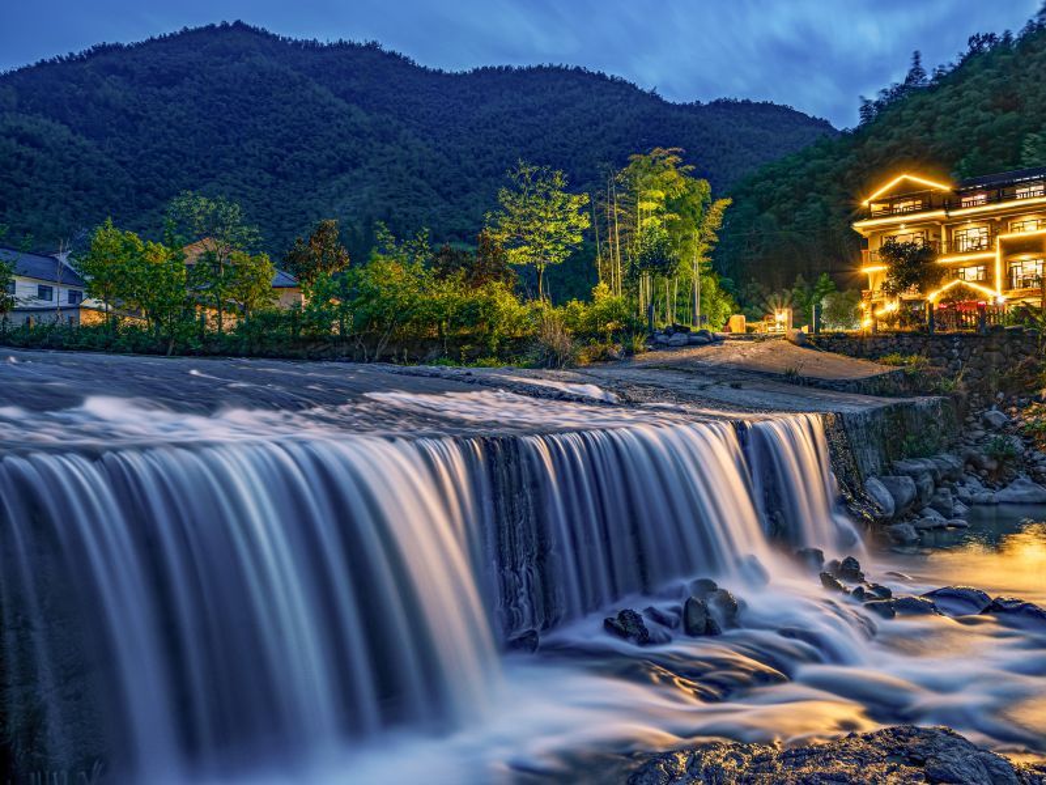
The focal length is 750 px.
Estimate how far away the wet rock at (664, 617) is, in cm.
704.3
